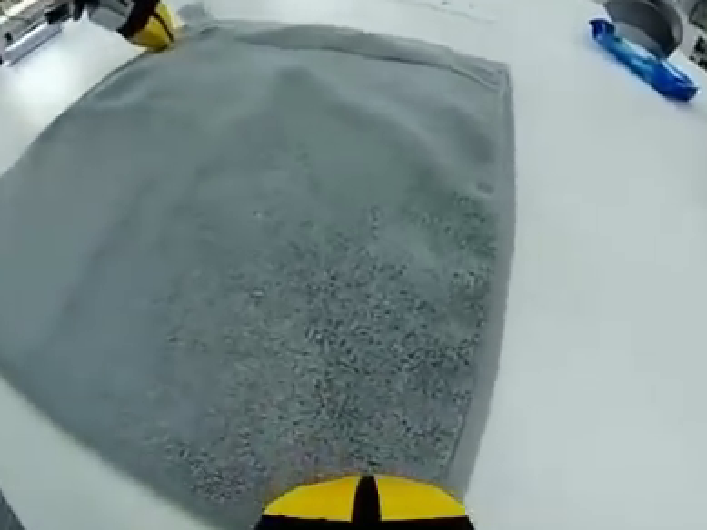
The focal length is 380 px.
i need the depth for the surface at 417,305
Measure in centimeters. ~15.1cm
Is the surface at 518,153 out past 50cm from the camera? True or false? False
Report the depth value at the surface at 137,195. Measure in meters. ~0.182m
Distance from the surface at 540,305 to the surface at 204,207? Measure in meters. ~0.163m
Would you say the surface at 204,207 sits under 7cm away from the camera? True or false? False
